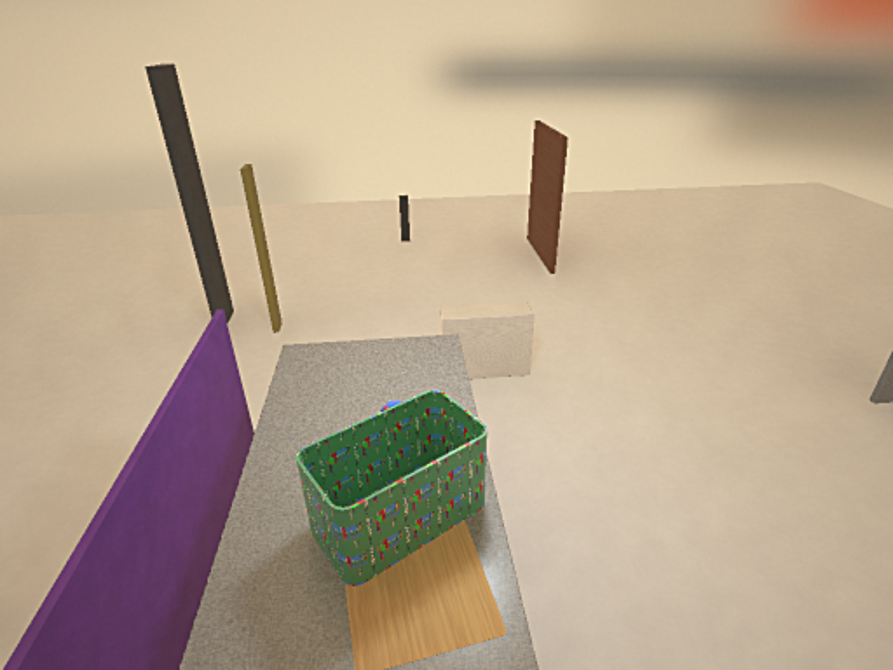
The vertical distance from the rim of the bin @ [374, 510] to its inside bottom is 19 cm.
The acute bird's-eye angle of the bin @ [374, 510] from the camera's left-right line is 37 degrees.
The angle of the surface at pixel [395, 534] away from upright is 0 degrees.
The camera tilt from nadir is 60 degrees.
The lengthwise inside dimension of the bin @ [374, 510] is 32 cm.
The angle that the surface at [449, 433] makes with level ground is 90 degrees.
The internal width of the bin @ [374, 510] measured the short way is 17 cm.
